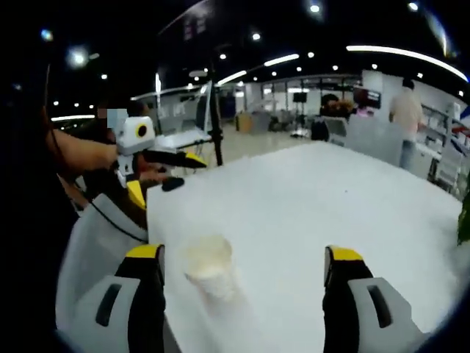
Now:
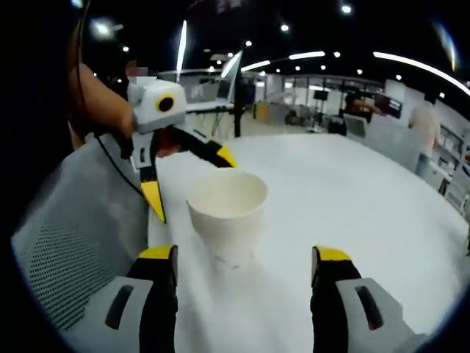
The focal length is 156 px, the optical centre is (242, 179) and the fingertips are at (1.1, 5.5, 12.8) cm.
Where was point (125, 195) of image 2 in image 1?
[123, 238]
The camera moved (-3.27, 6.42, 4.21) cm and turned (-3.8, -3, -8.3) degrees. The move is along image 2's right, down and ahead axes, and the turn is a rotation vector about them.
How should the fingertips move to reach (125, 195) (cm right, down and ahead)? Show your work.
Same point in image 1: (123, 238)
Lens distortion: too large to triangulate
Depth ≈ 23.0 cm
Right of the camera ≈ -21.9 cm
Down from the camera ≈ 3.2 cm
From the fingertips = (right, down, depth) - fingertips = (-21.9, 3.2, 23.0) - (1.1, 5.5, 12.8) = (-23.0, -2.3, 10.2) cm
Between the fingers? no
